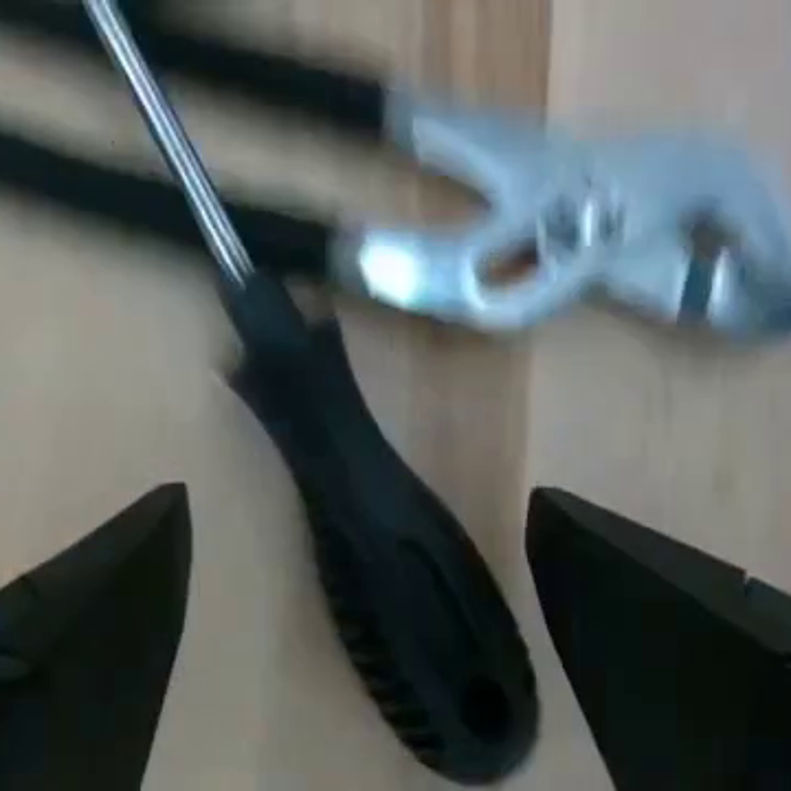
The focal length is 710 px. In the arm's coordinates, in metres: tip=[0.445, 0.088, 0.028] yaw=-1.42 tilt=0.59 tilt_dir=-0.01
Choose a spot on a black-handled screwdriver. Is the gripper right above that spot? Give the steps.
Black-handled screwdriver: at (354, 517)
Where the gripper would land: (361, 520)
Offset right in the image ~ -0.001 m
Offset up in the image ~ 0.001 m
Image right, in the arm's axes = (cos(yaw), sin(yaw)) = (cos(-1.42), sin(-1.42)) = (0.150, -0.989)
Image up, in the arm's axes = (-sin(yaw), cos(yaw)) = (0.989, 0.150)
Move = offset right * image right + offset up * image up = -0.001 * (0.150, -0.989) + 0.001 * (0.989, 0.150) = (0.001, 0.001) m
Target = tip + move = (0.445, 0.088) + (0.001, 0.001) = (0.446, 0.089) m
Length of the move = sqrt(0.001**2 + 0.001**2) = 0.001 m
Lined up (within 0.02 m)? 0.001 < 0.02, so yes
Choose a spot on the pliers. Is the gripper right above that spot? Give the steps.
Pliers: at (578, 231)
Where the gripper would land: (361, 520)
Offset right in the image ~ 0.045 m
Offset up in the image ~ 0.057 m
Image right, in the arm's axes = (cos(yaw), sin(yaw)) = (cos(-1.42), sin(-1.42)) = (0.150, -0.989)
Image up, in the arm's axes = (-sin(yaw), cos(yaw)) = (0.989, 0.150)
Move = offset right * image right + offset up * image up = 0.045 * (0.150, -0.989) + 0.057 * (0.989, 0.150) = (0.063, -0.036) m
Target = tip + move = (0.445, 0.088) + (0.063, -0.036) = (0.508, 0.052) m
Length of the move = sqrt(0.063**2 + (-0.036)**2) = 0.073 m
Lined up (within 0.02 m)? 0.073 >= 0.02, so no
